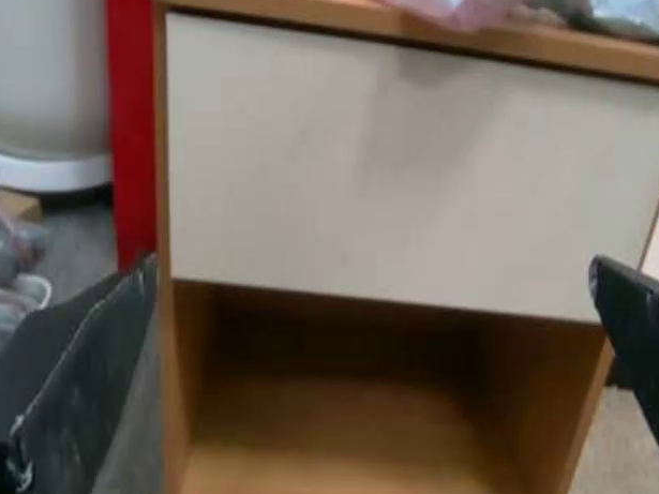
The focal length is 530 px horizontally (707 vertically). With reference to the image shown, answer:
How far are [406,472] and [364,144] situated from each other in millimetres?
341

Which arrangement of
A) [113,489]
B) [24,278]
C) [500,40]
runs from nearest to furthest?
[500,40] → [113,489] → [24,278]

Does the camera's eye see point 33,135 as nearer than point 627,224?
No

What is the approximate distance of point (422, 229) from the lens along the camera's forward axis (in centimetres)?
39.1

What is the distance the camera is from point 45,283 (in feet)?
2.84

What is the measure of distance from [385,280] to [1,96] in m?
0.88

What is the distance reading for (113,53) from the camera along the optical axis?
0.83 meters

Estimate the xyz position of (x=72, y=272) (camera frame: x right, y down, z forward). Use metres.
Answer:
(-0.452, 0.033, 0.922)

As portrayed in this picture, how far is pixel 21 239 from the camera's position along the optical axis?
794mm

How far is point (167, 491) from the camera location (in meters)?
0.51

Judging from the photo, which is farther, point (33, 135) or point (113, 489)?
point (33, 135)

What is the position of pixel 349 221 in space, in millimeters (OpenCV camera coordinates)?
(14, -14, 386)

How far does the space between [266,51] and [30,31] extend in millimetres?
772

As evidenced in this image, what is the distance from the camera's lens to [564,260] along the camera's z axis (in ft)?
1.32

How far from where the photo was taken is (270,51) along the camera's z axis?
342 mm

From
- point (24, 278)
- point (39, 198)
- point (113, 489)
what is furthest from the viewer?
point (39, 198)

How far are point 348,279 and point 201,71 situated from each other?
15.4 cm

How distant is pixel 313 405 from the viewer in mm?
649

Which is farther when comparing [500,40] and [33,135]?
[33,135]

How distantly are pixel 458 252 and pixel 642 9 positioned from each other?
189 millimetres

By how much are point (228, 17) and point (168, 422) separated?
27.7 cm

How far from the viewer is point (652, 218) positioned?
39.4 cm

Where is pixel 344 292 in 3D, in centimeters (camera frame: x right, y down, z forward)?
(1.1, 2.6, 40.9)
